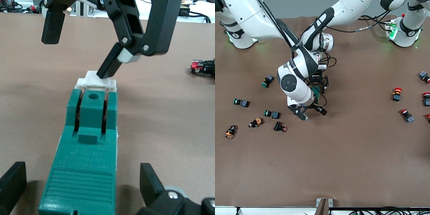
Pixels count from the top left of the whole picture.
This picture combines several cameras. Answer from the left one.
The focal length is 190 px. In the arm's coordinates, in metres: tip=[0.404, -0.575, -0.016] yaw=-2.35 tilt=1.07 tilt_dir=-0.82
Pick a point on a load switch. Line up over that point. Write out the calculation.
Load switch: pixel (89, 143)
Going straight down, the gripper lands at: (83, 173)
Error right in the picture ≈ 0.005 m
Error up in the picture ≈ -0.001 m
Picture right, in the arm's axes = (cos(yaw), sin(yaw)) = (cos(-2.35), sin(-2.35)) = (-0.703, -0.711)
Picture up, in the arm's axes = (-sin(yaw), cos(yaw)) = (0.711, -0.703)
Move = error right · picture right + error up · picture up = 0.005 · (-0.703, -0.711) + (-0.001) · (0.711, -0.703) = (-0.004, -0.003) m
New position = tip + move = (0.404, -0.575) + (-0.004, -0.003) = (0.400, -0.578) m
Length of the move = √((-0.004)² + (-0.003)²) = 0.005 m
Lined up already (within 0.02 m)? 0.005 < 0.02, so yes
